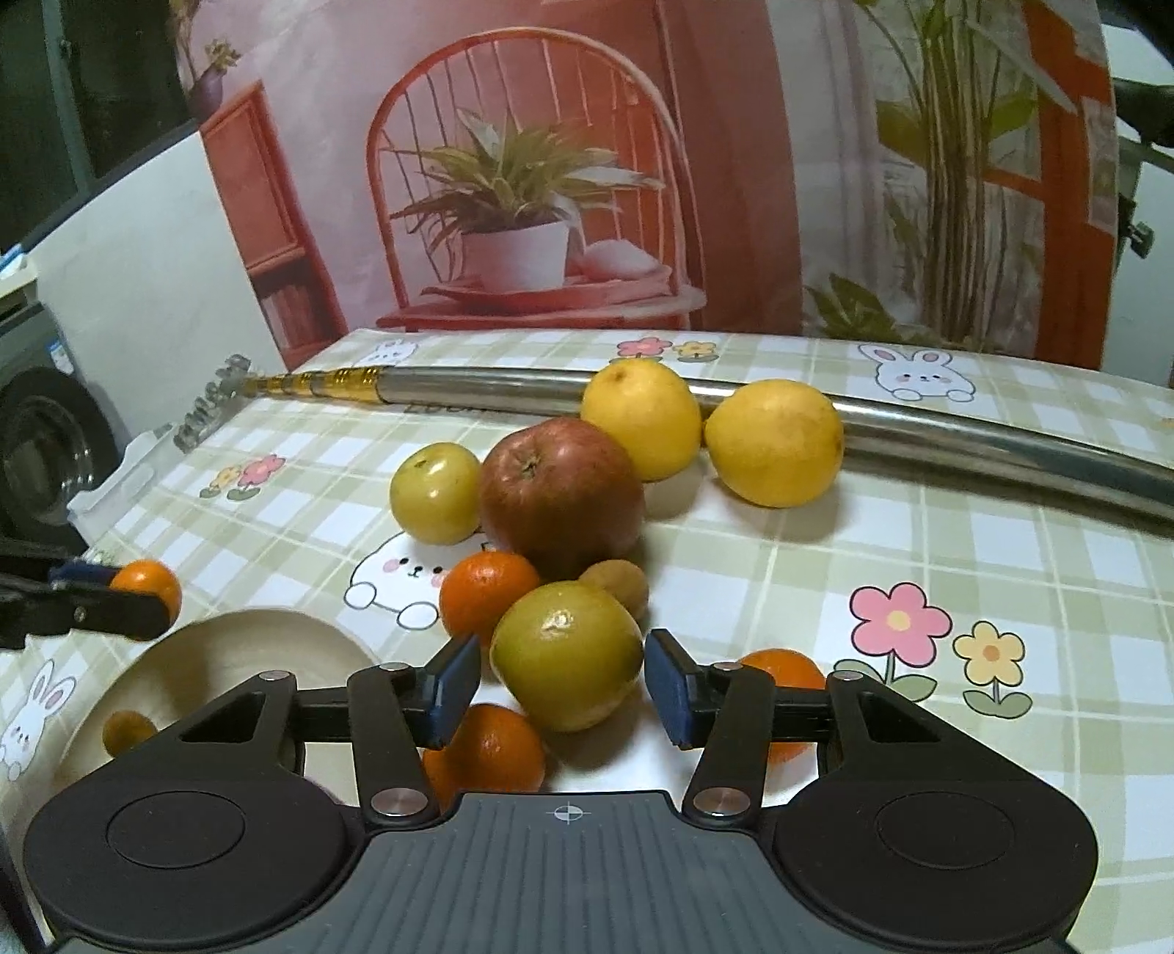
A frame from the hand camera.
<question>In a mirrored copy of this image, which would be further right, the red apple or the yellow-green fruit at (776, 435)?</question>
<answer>The red apple.</answer>
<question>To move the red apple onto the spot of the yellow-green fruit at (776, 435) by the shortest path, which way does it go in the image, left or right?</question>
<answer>Right.</answer>
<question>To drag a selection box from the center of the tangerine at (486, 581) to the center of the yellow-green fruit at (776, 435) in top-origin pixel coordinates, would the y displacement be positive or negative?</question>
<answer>Negative.</answer>
